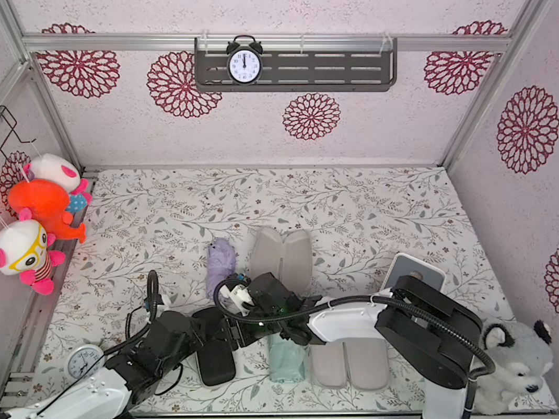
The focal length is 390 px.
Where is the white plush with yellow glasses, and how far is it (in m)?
(21, 248), 0.810 m
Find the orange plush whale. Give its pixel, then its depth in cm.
(36, 196), 91.4 cm
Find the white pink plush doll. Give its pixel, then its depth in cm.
(51, 167), 95.5 cm
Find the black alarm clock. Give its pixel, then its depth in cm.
(244, 53), 90.9 cm
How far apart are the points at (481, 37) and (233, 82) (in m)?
0.626
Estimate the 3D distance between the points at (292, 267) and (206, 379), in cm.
34.9
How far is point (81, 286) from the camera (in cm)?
97.8
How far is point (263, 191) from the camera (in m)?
1.184
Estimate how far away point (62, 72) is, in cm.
102.2
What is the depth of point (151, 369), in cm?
67.0
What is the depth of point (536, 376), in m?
0.669
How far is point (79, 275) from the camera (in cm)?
100.3
